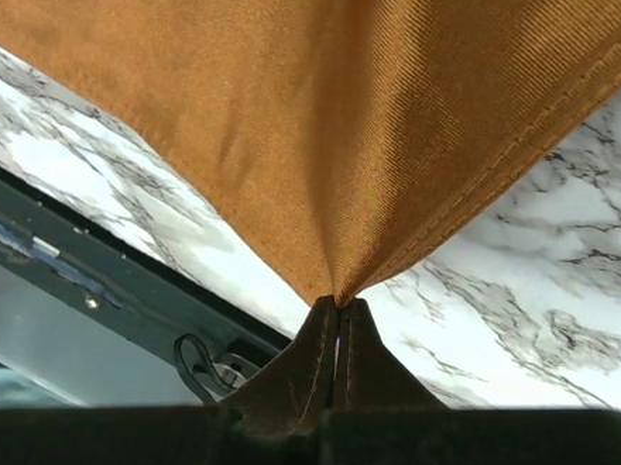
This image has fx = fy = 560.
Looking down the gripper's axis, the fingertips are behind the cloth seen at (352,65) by 0.9 in.
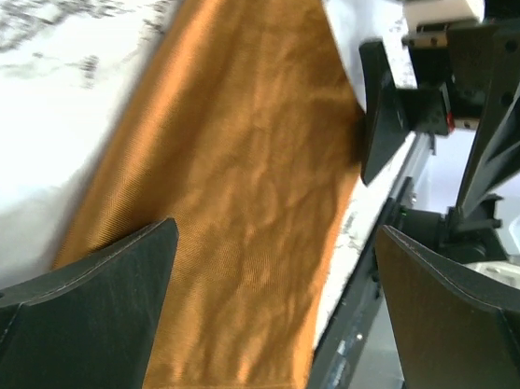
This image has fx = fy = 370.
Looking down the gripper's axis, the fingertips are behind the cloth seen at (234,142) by 2.3 in.
